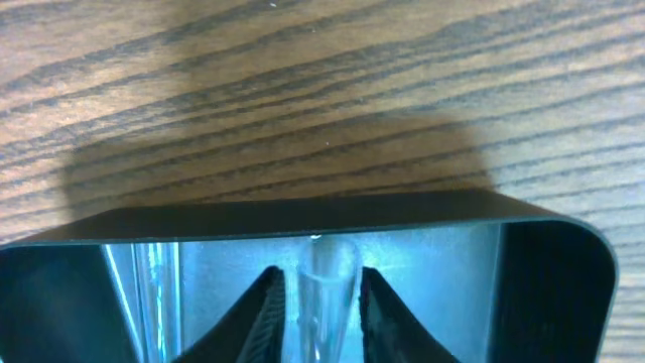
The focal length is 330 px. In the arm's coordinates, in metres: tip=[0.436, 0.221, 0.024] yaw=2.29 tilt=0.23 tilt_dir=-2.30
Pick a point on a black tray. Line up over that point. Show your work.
Black tray: pixel (498, 268)
Going straight down, the gripper lands at: (325, 237)
Offset right in the picture ≈ 0.072 m
Offset up in the picture ≈ -0.011 m
Picture right, in the arm's axes = (cos(yaw), sin(yaw)) = (cos(2.29), sin(2.29)) = (-0.659, 0.752)
Picture up, in the arm's axes = (-sin(yaw), cos(yaw)) = (-0.752, -0.659)
Move = offset right · picture right + offset up · picture up = 0.072 · (-0.659, 0.752) + (-0.011) · (-0.752, -0.659) = (-0.039, 0.061) m
Goal = tip + move = (0.436, 0.221) + (-0.039, 0.061) = (0.397, 0.282) m
Length of the move = √((-0.039)² + 0.061²) = 0.072 m
Lined up before the move (within 0.02 m)? 0.072 ≥ 0.02, so no
